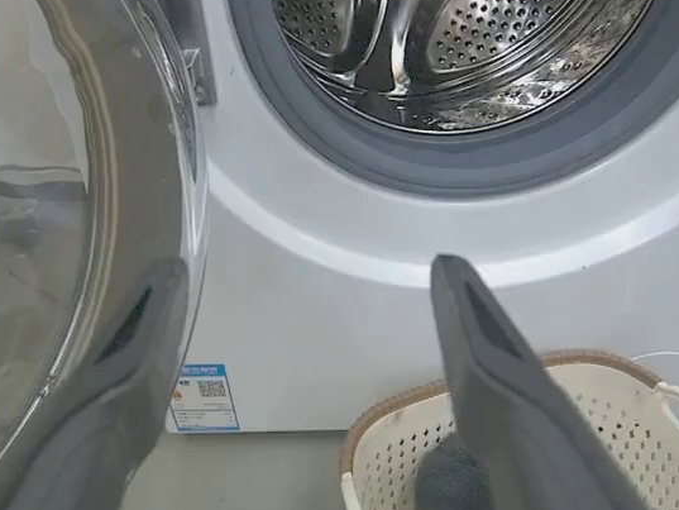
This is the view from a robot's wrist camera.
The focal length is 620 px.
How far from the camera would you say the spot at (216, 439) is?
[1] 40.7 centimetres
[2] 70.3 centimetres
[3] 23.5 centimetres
2

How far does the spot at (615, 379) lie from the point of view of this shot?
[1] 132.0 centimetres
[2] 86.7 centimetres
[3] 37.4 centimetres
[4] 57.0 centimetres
4

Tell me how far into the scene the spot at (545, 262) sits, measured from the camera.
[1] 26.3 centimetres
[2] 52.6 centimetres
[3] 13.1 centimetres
2

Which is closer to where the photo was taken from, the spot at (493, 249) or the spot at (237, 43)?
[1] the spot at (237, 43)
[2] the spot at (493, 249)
1

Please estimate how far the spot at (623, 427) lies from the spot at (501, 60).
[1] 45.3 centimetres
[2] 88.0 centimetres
1

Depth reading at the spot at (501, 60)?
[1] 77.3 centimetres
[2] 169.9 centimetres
1

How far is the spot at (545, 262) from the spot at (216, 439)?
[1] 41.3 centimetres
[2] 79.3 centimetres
1

